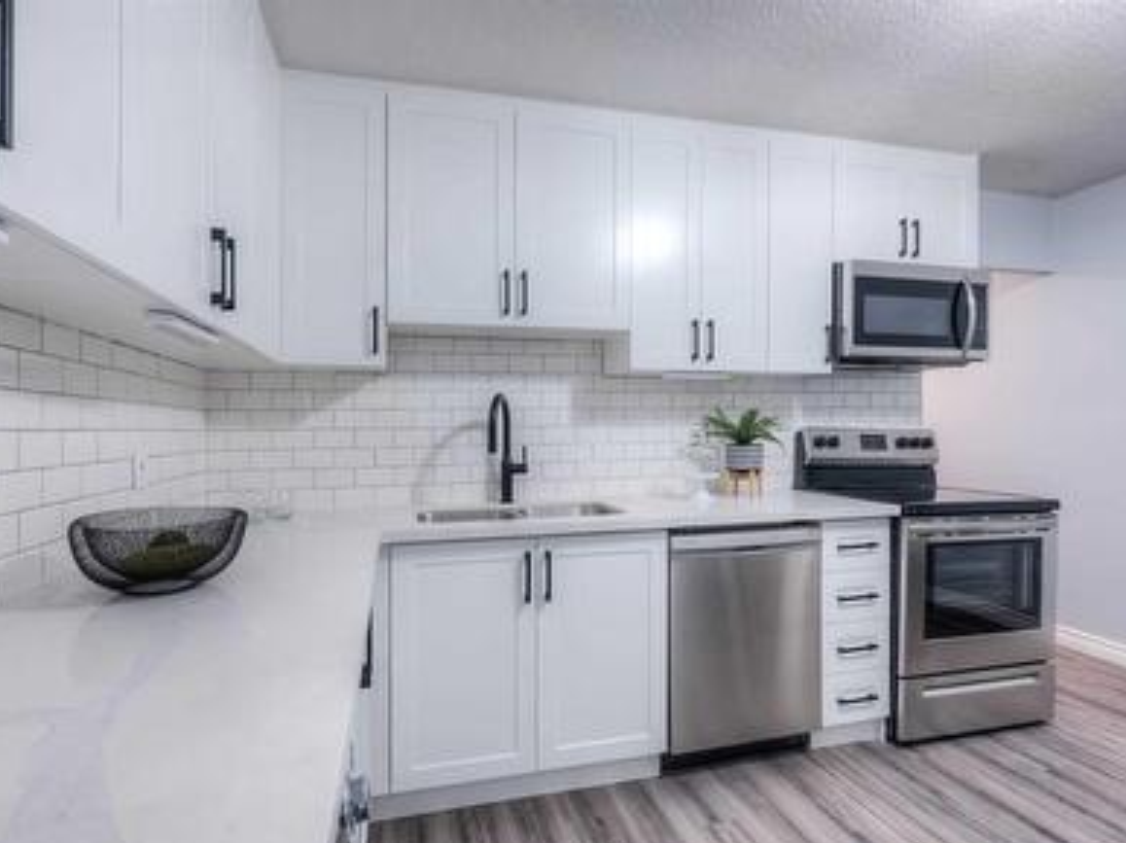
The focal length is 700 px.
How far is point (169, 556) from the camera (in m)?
1.27
